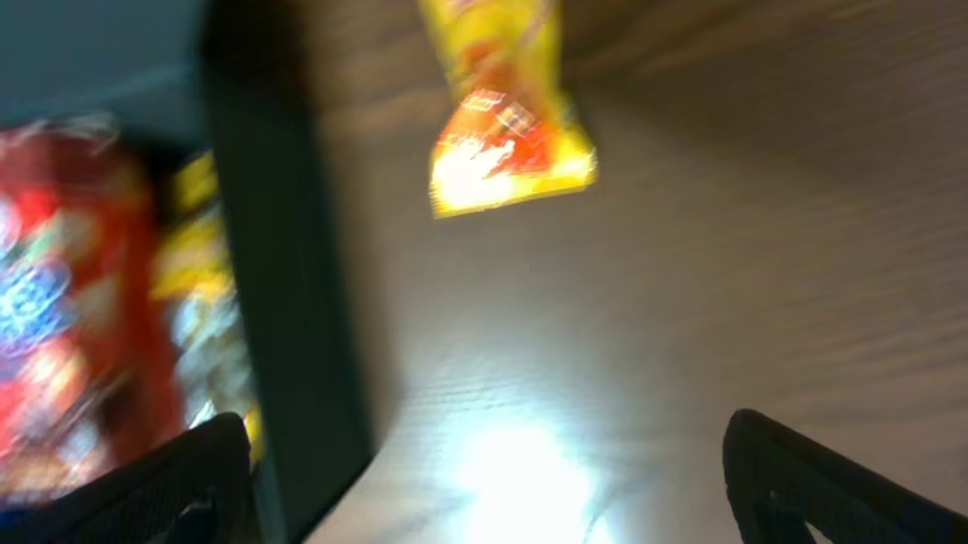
wrist cam says up or down from the gripper axis for the yellow packet seen at (511, 156)?
That's a move up.
How far in front of the tool tip does the yellow packet seen at (511, 156) sit along the approach axis, ignoring sideways offset?
It's 5.1 inches.
How much lateral travel brings the tool tip in line with the yellow packet seen at (511, 156)?
Around 0.5 inches right.
